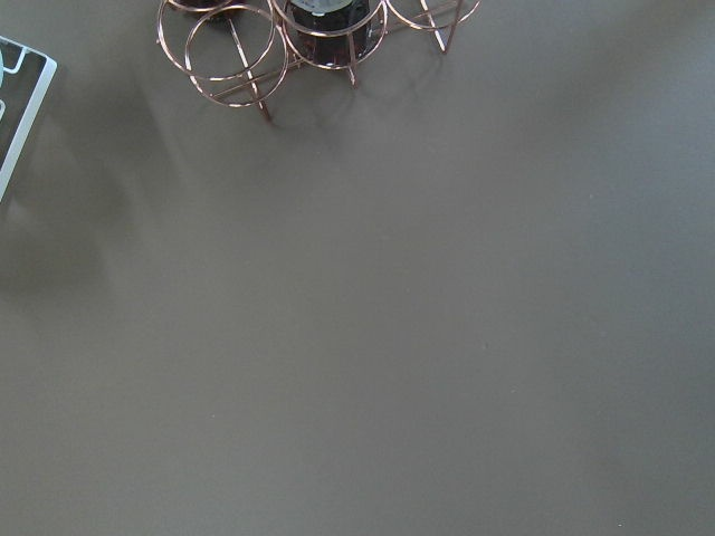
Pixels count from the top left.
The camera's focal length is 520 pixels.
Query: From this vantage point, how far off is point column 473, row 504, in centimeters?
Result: 47.9 centimeters.
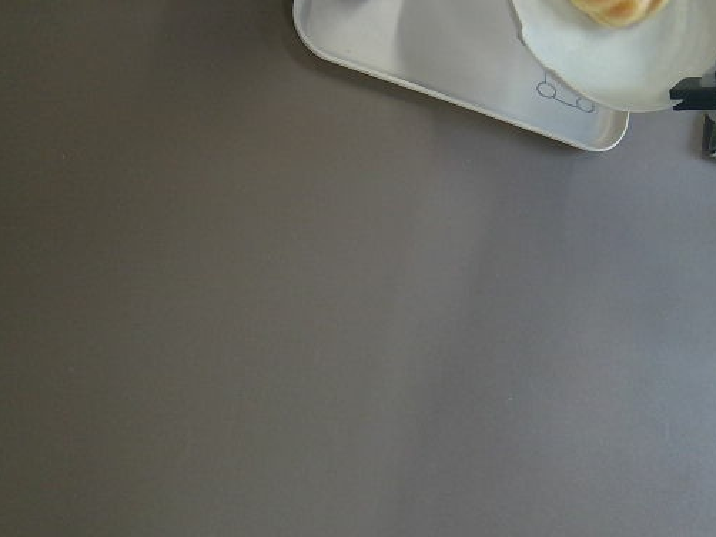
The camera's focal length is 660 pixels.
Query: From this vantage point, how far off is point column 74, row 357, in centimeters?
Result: 43.0 centimeters.
